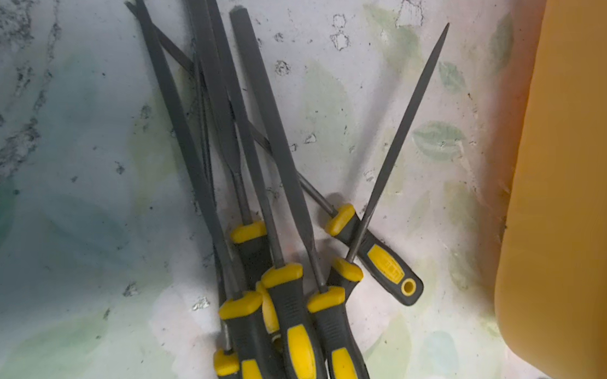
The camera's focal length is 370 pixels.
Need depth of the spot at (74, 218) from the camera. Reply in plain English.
In this image, the depth of the spot at (74, 218) is roughly 6.0 inches.
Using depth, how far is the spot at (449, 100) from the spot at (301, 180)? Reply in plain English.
The spot at (301, 180) lies at a distance from the spot at (449, 100) of about 3.6 inches.
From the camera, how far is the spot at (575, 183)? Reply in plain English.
The spot at (575, 183) has a depth from the camera of 5.7 inches.
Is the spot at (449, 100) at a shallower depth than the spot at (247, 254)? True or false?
False.
